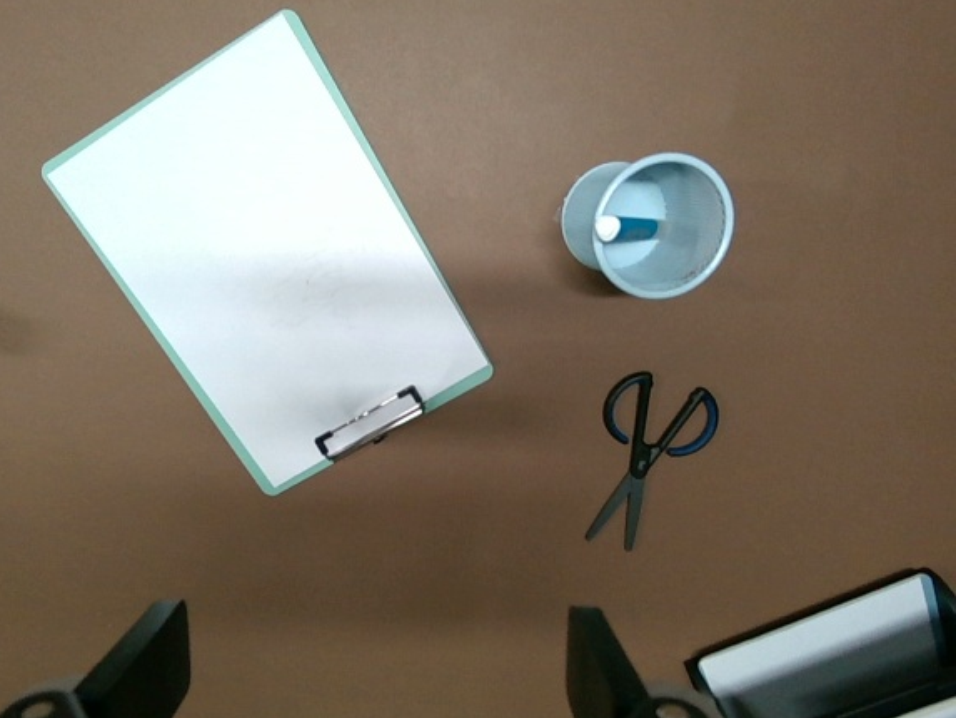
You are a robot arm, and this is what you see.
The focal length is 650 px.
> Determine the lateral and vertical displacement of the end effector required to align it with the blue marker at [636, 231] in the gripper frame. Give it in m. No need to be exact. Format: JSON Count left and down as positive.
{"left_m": -0.15, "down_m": -0.13}
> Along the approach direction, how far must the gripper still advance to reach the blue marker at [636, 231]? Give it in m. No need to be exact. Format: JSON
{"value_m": 0.27}
